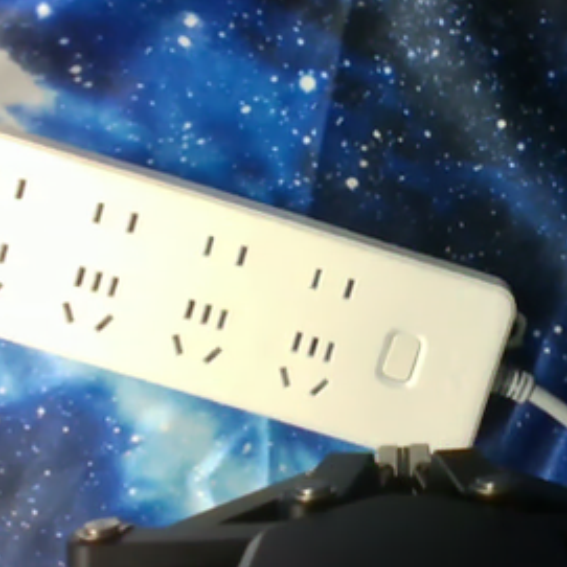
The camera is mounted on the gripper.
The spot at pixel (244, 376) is 2.7 cm above the table.
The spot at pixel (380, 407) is 2.6 cm above the table.
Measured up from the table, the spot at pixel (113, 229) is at 2.6 cm.
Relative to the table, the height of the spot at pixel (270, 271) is 2.7 cm.
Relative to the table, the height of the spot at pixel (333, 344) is 2.7 cm.
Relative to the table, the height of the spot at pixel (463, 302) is 2.5 cm.
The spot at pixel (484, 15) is 0.0 cm above the table.
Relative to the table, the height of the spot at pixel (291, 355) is 2.7 cm.
